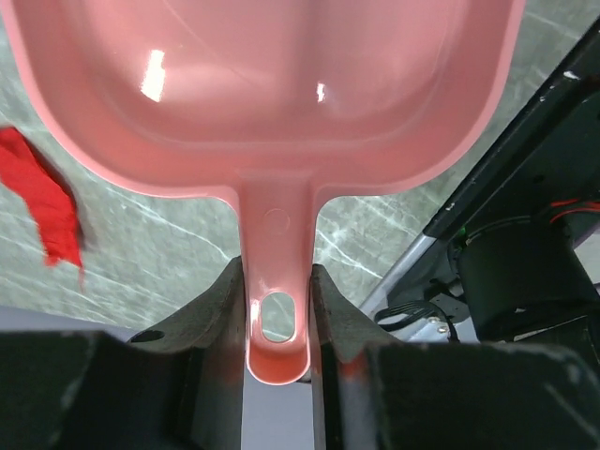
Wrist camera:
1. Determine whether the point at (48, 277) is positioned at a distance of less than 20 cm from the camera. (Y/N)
N.
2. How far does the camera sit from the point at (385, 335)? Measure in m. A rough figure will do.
That's 0.08 m.
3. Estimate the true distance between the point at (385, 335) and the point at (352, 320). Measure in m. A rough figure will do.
I get 0.01 m.
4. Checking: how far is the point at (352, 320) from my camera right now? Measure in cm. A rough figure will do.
The camera is 9 cm from the point at (352, 320).
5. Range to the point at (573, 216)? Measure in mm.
Around 210 mm.
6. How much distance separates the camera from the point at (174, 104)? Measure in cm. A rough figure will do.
Looks like 13 cm.
